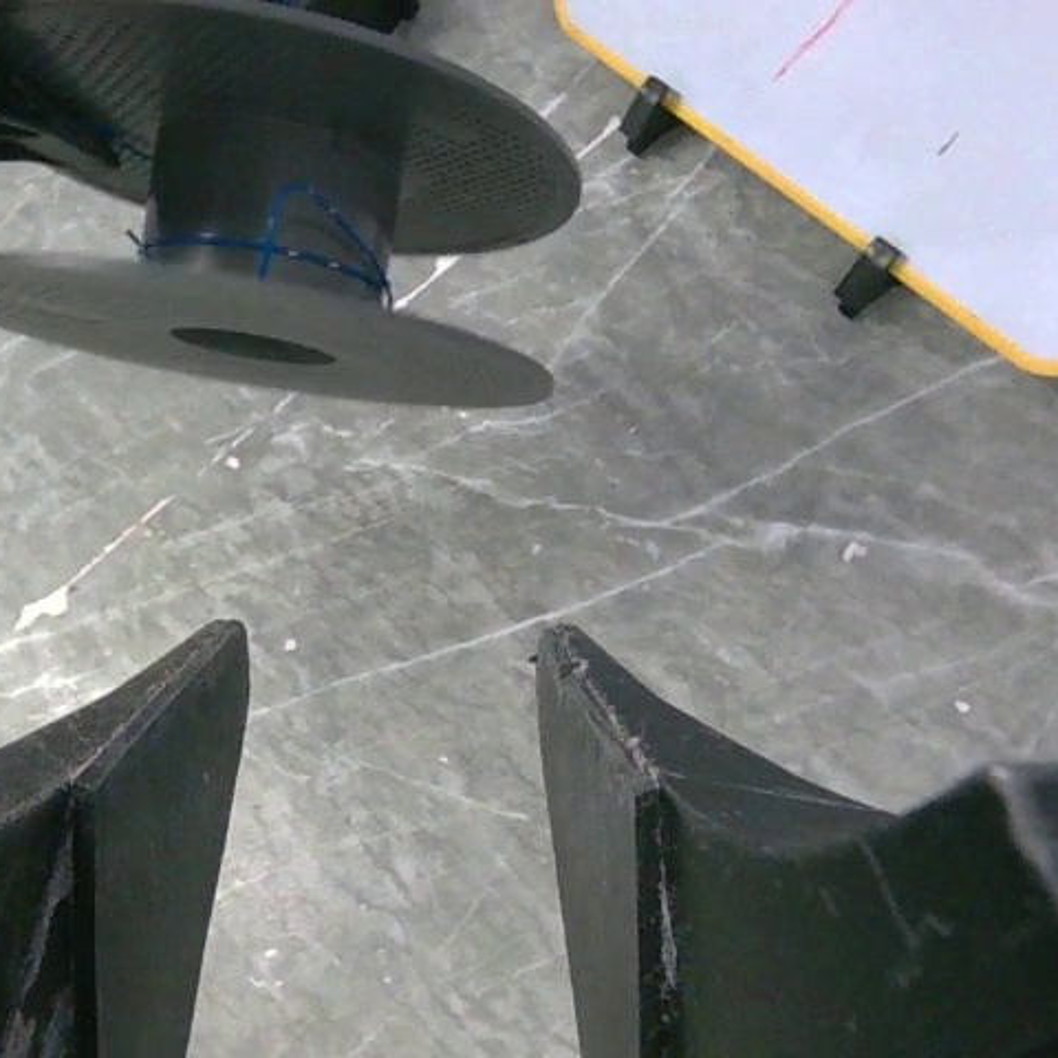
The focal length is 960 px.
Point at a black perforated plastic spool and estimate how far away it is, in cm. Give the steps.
Pixel: (142, 65)
Edges: (18, 67), (577, 173)
Size in pixels = √((577 − 18)² + (173 − 67)²) = 569 px
Actual size ≈ 16.2 cm
Distance = focal length × actual size ÷ size in pixels = 960 × 16.2 ÷ 569 = 27.3 cm
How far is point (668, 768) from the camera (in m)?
0.086
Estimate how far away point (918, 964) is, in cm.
4.0
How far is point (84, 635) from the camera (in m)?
0.515
